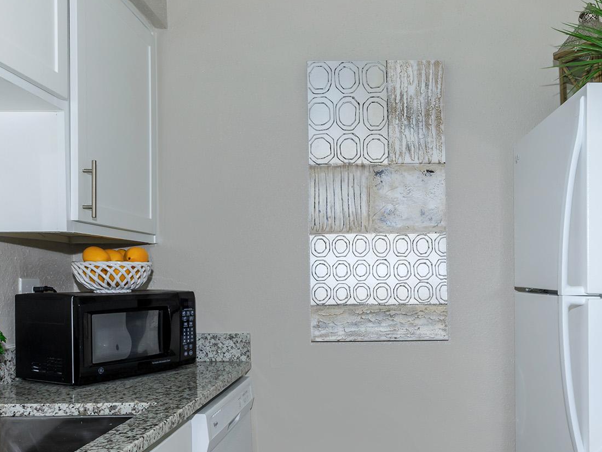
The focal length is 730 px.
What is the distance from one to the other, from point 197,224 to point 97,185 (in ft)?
2.11

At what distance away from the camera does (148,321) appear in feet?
8.02

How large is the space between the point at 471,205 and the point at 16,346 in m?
1.59

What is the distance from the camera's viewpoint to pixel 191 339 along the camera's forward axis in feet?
8.65

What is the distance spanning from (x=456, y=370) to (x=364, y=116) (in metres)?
1.01

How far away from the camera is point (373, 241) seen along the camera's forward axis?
2.74 m

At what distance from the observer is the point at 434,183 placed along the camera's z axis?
2717 millimetres

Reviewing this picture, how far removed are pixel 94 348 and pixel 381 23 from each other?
1553 millimetres

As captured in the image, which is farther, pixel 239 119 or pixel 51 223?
pixel 239 119

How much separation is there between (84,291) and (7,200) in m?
0.62

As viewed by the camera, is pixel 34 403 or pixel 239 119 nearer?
pixel 34 403

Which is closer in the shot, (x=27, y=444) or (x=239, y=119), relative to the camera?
(x=27, y=444)

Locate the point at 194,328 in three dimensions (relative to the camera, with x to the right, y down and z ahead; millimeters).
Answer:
(-367, 367, 2669)

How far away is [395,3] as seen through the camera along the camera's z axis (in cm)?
281

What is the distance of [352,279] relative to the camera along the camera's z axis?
8.98ft

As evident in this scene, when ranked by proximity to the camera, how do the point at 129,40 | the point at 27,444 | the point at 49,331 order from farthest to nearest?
the point at 129,40 > the point at 49,331 > the point at 27,444

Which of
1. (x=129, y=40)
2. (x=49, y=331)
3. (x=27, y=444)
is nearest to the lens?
(x=27, y=444)

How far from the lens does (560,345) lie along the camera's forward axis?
190 centimetres

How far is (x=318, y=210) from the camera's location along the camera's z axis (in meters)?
2.77

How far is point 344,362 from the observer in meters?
2.74

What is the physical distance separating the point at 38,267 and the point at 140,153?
0.52m

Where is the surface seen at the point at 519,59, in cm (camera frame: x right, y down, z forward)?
(83, -63, 273)

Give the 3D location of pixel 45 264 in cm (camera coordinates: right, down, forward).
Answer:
(-87, 14, 271)
